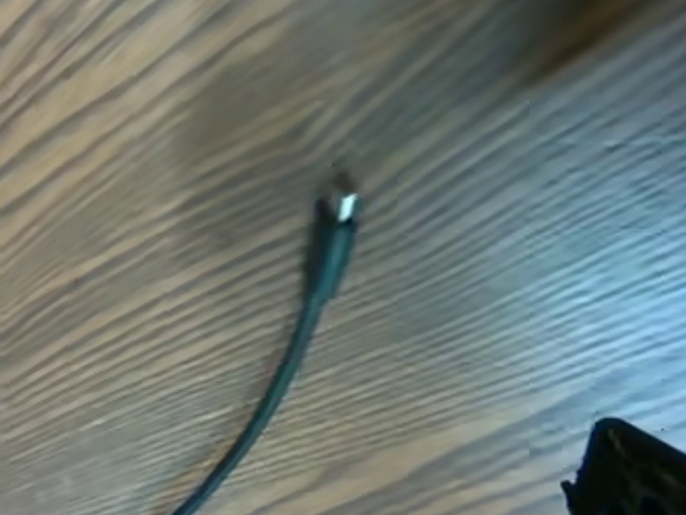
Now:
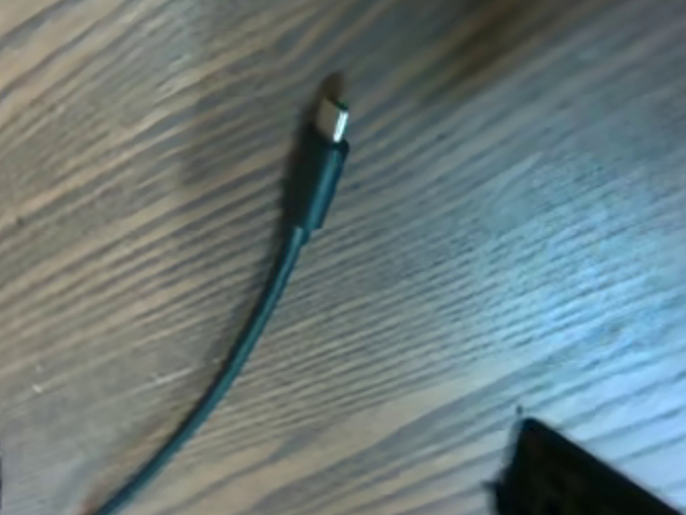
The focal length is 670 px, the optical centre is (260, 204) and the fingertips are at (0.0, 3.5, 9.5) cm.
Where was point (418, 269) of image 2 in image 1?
[437, 321]
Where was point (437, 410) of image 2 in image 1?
[466, 446]
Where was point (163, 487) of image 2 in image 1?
[214, 509]
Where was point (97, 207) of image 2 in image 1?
[141, 269]
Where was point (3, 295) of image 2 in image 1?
[65, 342]
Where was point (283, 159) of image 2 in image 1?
[301, 229]
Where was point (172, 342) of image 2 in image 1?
[214, 384]
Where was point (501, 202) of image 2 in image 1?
[516, 261]
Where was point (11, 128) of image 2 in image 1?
[65, 202]
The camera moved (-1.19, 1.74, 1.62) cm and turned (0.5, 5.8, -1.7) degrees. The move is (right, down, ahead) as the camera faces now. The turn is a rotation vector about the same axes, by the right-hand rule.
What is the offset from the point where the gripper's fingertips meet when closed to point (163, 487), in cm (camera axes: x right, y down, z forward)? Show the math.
Same point in image 1: (214, 509)
Lens distortion: small
Corrected for the turn = (214, 509) rotated by (-0.5, -5.8, 1.7) degrees = (135, 518)
Disparity in y = 518 - 487 = 31 px
Pixels from centre = 518 - 204 = 314 px
Depth = (focal length * move down - pixels from centre * move ahead) / disparity = (670 * 1.74 - 314 * 1.62) / 31 = (1165.8 - 508.68) / 31 = 657.12 / 31 = 21.2 cm
Right of the camera = (x - centre x) * depth / focal length = (163 - 260) * 21.2 / 670 = -3.1 cm
Down from the camera = (y - centre y) * depth / focal length = (487 - 204) * 21.2 / 670 = 9.0 cm
Offset = (right, down, depth) - fingertips = (-3.1, 9.0, 21.2) - (0.0, 3.5, 9.5) = (-3.1, 5.5, 11.7) cm
Is that point where the fingertips would close? no
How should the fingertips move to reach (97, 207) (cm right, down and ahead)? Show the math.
Same point in image 1: (141, 269)
Lens distortion: small
Corrected for the turn = (141, 269) rotated by (-0.5, -5.8, 1.7) degrees = (67, 272)
Disparity in y = 272 - 207 = 65 px
Pixels from centre = 272 - 204 = 68 px
Depth = (focal length * move down - pixels from centre * move ahead) / disparity = (670 * 1.74 - 68 * 1.62) / 65 = (1165.8 - 110.16) / 65 = 1055.64 / 65 = 16.2 cm
Right of the camera = (x - centre x) * depth / focal length = (97 - 260) * 16.2 / 670 = -3.9 cm
Down from the camera = (y - centre y) * depth / focal length = (207 - 204) * 16.2 / 670 = 0.1 cm
Offset = (right, down, depth) - fingertips = (-3.9, 0.1, 16.2) - (0.0, 3.5, 9.5) = (-3.9, -3.4, 6.7) cm
Is that point where the fingertips would close? no
